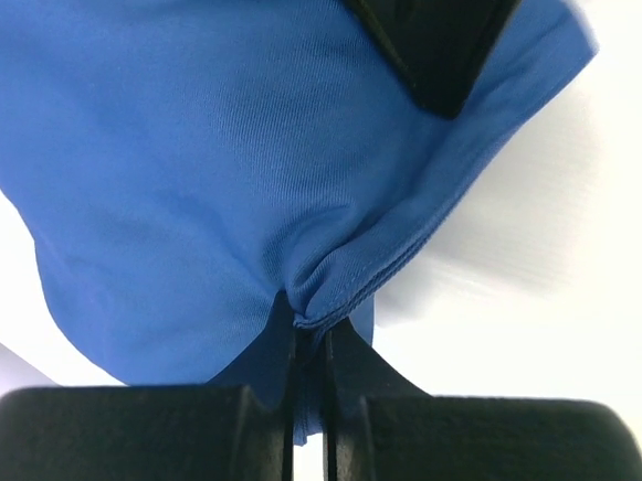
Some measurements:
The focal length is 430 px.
What is the distance between the camera and the surface at <96, 419>, in m? No need to be exact. Reply in plain English.
The surface at <96, 419> sits 0.03 metres from the camera.
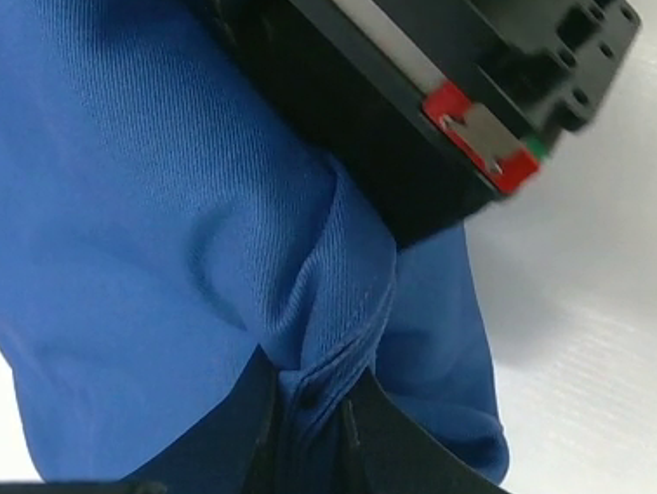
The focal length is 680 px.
What is the distance between the camera and the surface at <515, 56>, in m? No need to be exact. Reply in plain English.
The surface at <515, 56> sits 0.09 metres from the camera.
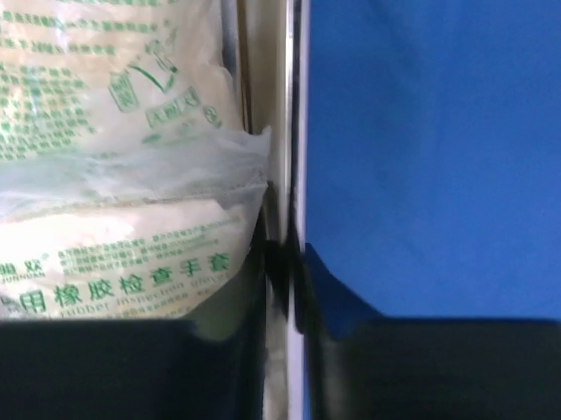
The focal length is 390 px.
What is the distance between the camera and the surface at <167, 213>, in m? No need to be exact. Reply in plain English.
The surface at <167, 213> sits 0.11 metres from the camera.
